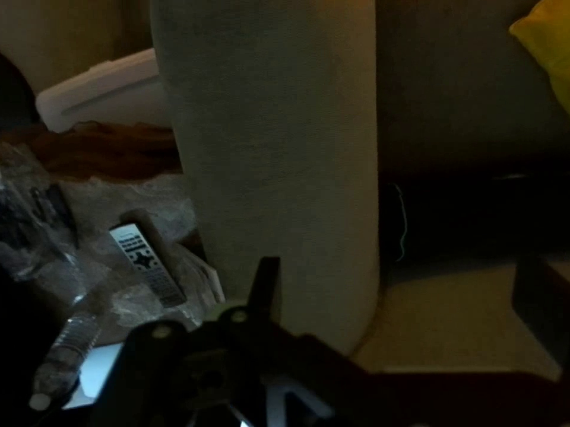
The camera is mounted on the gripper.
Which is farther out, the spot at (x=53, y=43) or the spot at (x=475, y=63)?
spot at (x=53, y=43)
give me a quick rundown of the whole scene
Dimly lit view of what looks like a sofa, with a wide grey-beige upholstered section running down the middle. On the left there's a cluttered area with a remote, crinkled clear plastic, a clear plastic bottle and a pale box-like item, and a bit of something yellow shows at the top right. Dark gripper parts stick in along the bottom and right edges.
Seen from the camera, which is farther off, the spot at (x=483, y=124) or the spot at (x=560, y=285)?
spot at (x=483, y=124)
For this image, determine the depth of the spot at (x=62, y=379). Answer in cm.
76.3
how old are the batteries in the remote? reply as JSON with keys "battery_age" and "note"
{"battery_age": null, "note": "can't tell from a photo"}
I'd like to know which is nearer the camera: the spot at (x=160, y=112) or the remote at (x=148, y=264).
remote at (x=148, y=264)
